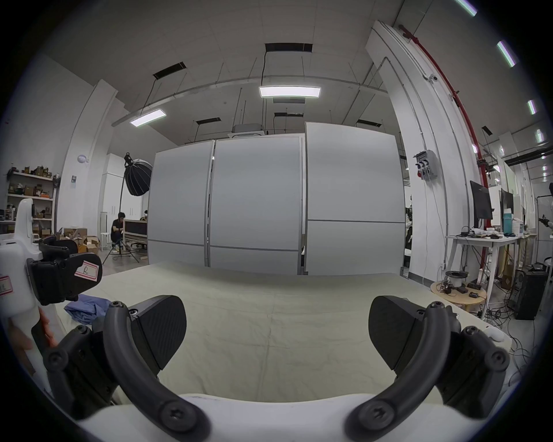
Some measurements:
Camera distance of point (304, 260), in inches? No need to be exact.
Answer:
~63in
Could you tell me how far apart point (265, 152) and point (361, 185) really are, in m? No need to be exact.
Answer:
~1.08m
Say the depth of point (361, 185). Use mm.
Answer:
~1565mm
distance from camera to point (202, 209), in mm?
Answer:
~1688mm
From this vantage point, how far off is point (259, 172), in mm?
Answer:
~1657mm
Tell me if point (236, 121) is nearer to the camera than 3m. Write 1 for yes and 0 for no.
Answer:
0
